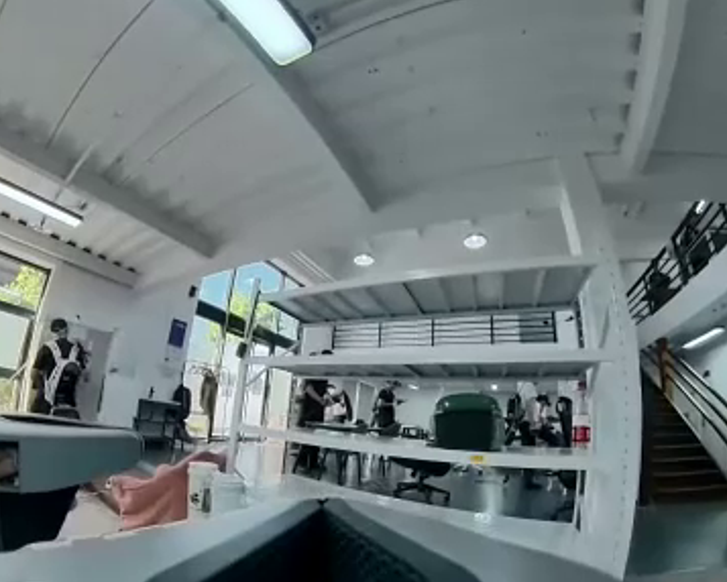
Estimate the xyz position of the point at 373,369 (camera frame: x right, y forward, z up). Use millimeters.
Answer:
(67, 1801, -467)

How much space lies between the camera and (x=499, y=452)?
1109 millimetres

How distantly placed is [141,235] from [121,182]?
978 millimetres

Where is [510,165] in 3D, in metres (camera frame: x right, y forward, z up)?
(1.030, 2.082, 0.896)

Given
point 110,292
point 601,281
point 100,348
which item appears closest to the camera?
point 601,281

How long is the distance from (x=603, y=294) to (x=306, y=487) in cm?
206.2

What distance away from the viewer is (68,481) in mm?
84

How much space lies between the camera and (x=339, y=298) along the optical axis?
72.19 inches

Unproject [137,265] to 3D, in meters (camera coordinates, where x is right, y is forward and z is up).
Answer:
(-3.152, 3.685, 0.477)

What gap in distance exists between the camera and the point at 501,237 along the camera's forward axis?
6221 mm

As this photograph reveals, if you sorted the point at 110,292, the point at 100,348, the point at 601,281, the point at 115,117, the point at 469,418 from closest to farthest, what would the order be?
the point at 469,418 → the point at 601,281 → the point at 115,117 → the point at 100,348 → the point at 110,292

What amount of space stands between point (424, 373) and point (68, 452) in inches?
69.75

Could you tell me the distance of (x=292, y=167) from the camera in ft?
7.348

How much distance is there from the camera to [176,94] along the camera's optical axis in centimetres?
155.5

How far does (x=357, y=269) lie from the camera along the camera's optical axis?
26.174ft

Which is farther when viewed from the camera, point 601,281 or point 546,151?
point 546,151

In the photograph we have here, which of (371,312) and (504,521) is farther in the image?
(371,312)

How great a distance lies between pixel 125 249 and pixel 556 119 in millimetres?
4453

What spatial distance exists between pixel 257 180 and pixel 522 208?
1.974 meters

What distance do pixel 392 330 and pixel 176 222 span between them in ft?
18.599

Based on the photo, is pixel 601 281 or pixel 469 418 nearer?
pixel 469 418

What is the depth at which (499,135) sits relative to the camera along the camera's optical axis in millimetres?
1866

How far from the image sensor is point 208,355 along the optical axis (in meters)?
5.022
